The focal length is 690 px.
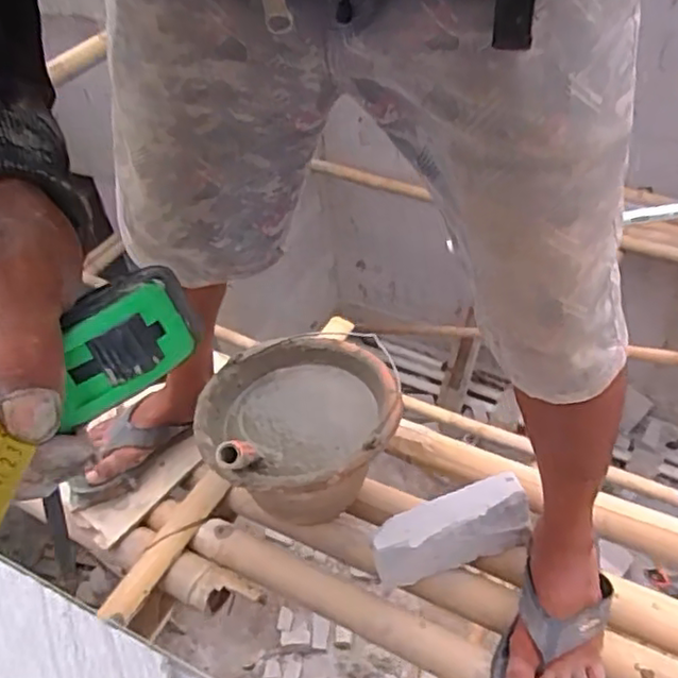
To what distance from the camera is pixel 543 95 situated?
447mm

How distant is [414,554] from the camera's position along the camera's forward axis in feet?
2.67

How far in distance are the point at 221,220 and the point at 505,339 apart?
0.30 m

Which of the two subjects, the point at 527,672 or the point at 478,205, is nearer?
the point at 478,205

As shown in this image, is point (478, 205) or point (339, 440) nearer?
point (478, 205)

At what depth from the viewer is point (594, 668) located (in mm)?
732

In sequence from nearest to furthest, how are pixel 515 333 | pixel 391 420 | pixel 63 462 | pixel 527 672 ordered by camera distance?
1. pixel 63 462
2. pixel 515 333
3. pixel 527 672
4. pixel 391 420

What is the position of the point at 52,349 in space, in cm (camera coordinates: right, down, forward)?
(-9.8, 0.3, 23.4)

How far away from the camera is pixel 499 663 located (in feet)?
2.45

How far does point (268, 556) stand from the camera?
0.89 m

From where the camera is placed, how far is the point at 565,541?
0.75m

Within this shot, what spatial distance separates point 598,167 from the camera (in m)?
0.47

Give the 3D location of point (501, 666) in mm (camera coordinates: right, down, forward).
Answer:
(176, 355, 744)

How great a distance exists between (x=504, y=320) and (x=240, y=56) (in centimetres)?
29.4

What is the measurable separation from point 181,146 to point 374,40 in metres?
0.21

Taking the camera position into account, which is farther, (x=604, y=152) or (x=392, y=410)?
(x=392, y=410)

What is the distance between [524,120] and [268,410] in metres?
0.56

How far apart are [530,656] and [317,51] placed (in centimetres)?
63.6

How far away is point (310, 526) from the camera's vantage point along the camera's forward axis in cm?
91.5

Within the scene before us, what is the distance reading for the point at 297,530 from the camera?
0.92m

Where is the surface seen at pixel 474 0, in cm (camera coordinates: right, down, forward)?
(8.6, -21.4, 43.4)

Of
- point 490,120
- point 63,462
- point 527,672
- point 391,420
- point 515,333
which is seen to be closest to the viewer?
point 63,462

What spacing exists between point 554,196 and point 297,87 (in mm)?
220
